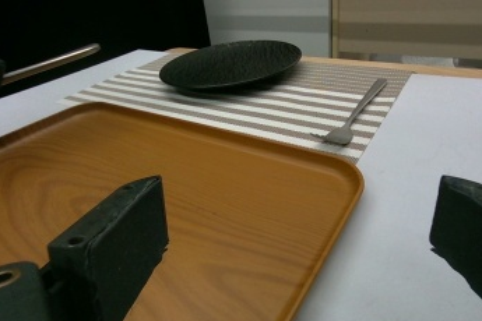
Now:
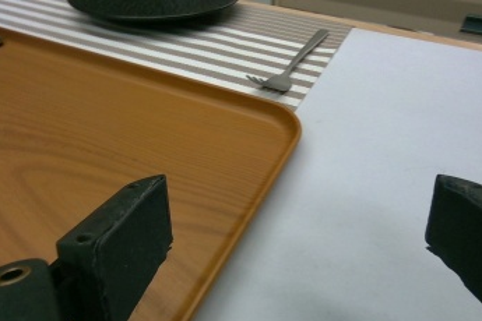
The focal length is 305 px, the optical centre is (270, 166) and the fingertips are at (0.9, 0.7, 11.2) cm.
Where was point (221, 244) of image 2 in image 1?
[292, 294]
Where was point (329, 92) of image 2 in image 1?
[390, 142]
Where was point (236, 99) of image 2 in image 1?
[300, 154]
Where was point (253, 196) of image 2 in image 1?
[320, 248]
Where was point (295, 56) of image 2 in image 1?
[355, 107]
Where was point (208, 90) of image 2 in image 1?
[275, 146]
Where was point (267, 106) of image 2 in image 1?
[328, 160]
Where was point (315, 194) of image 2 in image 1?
[381, 247]
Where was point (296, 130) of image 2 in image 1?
[359, 182]
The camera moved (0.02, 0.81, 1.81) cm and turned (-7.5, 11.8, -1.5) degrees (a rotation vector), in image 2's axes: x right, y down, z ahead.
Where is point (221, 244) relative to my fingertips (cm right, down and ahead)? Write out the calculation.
In image 1: (292, 294)
Lens distortion: small
Corrected for the turn = (292, 294) rotated by (7.5, -11.8, 1.5) degrees = (227, 250)
Shift in x = 227 - 221 = 6 px, too small to triangulate
Depth ≈ 14.5 cm
Right of the camera = (x - centre x) · depth / focal length = (221 - 270) · 14.5 / 305 = -2.3 cm
Down from the camera = (y - centre y) · depth / focal length = (244 - 166) · 14.5 / 305 = 3.7 cm
From the fingertips = (right, down, depth) - fingertips = (-2.3, 3.7, 14.5) - (0.9, 0.7, 11.2) = (-3.2, 3.0, 3.3) cm
If I closed now, would that point be between the fingertips? no
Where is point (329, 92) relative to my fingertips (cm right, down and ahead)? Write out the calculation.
In image 1: (390, 142)
Lens distortion: small
Corrected for the turn = (390, 142) rotated by (7.5, -11.8, 1.5) degrees = (324, 106)
Shift in y = 106 - 92 = 14 px
Pixels from centre = 106 - 166 = -60 px
Depth = (focal length · move down - pixels from centre · move ahead) / shift = (305 · 0.81 - (-60) · 1.81) / 14 = (247.05 - (-108.6)) / 14 = 355.65 / 14 = 25.4 cm
Right of the camera = (x - centre x) · depth / focal length = (329 - 270) · 25.4 / 305 = 4.9 cm
Down from the camera = (y - centre y) · depth / focal length = (92 - 166) · 25.4 / 305 = -6.2 cm
From the fingertips = (right, down, depth) - fingertips = (4.9, -6.2, 25.4) - (0.9, 0.7, 11.2) = (4.0, -6.9, 14.2) cm
If I closed now, would that point be between the fingertips? no
